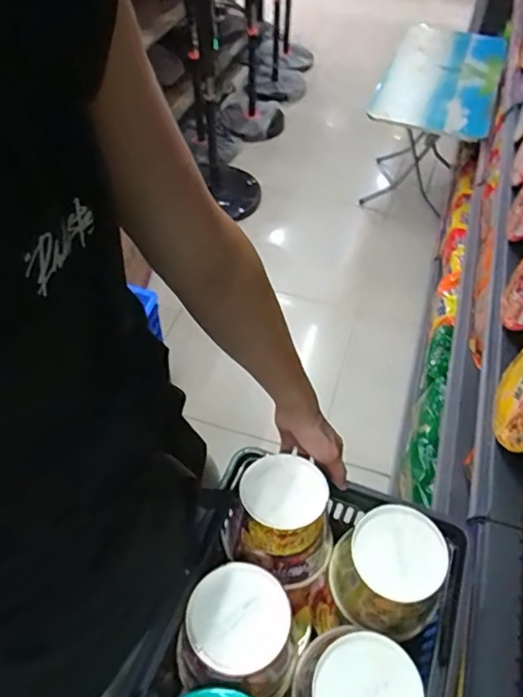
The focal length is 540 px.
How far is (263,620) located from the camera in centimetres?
53.4

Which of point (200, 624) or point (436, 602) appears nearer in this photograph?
point (200, 624)

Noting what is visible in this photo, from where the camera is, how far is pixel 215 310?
49.7cm

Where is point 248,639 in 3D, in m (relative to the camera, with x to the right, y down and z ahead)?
(-0.013, 0.286, 0.523)

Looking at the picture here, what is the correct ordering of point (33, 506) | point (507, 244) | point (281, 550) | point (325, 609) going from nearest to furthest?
point (33, 506), point (281, 550), point (325, 609), point (507, 244)

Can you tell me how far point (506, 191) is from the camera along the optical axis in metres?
1.308

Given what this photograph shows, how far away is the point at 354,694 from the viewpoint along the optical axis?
496 mm

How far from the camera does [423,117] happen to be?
1.949m

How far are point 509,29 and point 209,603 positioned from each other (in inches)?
103.09

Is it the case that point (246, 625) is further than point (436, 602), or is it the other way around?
point (436, 602)

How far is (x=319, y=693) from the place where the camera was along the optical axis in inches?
19.62

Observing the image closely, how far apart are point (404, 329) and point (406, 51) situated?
114.0cm

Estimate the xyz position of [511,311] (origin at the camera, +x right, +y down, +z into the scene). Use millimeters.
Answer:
(450, -67, 962)

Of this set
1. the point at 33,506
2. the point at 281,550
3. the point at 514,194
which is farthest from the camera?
the point at 514,194

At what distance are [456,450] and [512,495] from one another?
332mm

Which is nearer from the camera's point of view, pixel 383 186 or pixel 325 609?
pixel 325 609

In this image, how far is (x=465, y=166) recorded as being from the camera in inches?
82.16

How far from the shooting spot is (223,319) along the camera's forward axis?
50.3 cm

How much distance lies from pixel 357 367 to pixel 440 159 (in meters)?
1.051

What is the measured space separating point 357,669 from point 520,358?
54.6 cm

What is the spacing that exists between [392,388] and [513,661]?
153.6 centimetres

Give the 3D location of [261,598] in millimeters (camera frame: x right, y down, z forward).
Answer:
(0, 256, 547)

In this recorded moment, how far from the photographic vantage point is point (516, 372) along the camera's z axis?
0.845m
